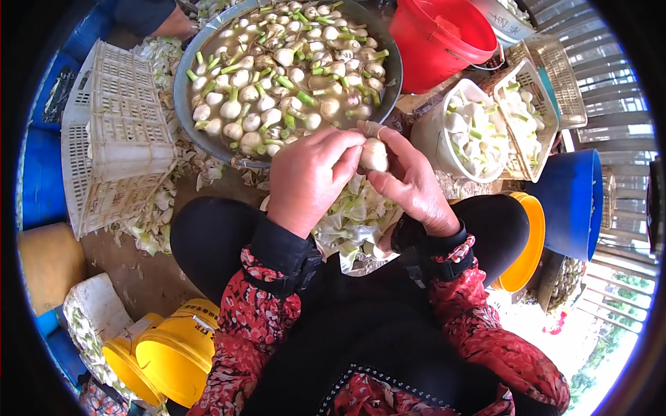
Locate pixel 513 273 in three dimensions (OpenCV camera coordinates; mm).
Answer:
(548, 199, 479)

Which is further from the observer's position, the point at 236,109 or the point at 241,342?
the point at 236,109

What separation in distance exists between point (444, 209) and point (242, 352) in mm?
309

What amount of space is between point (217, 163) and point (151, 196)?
257 mm

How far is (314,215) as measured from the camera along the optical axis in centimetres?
21.9

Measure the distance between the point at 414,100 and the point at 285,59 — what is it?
48.6 centimetres

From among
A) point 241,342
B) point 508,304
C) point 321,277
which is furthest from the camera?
point 508,304

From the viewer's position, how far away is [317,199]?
0.692ft

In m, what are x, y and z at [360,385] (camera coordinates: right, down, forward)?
(0.019, 0.153, 0.138)

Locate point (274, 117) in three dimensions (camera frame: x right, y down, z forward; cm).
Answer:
(-15.4, -21.9, 45.5)

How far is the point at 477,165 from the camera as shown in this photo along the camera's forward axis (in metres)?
0.451

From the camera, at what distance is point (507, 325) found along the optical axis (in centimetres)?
90.4

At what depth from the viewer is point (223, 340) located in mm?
201

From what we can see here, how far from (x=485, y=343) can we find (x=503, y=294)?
1094 millimetres

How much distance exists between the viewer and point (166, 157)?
41.0cm

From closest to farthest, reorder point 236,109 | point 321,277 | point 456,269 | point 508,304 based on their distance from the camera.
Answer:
point 456,269 → point 321,277 → point 236,109 → point 508,304

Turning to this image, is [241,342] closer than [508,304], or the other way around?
[241,342]

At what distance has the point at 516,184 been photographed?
80.0cm

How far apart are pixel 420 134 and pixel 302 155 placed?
1.728 ft

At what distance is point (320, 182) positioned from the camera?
0.670 feet

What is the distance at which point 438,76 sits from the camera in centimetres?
51.5

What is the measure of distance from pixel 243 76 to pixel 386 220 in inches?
22.29
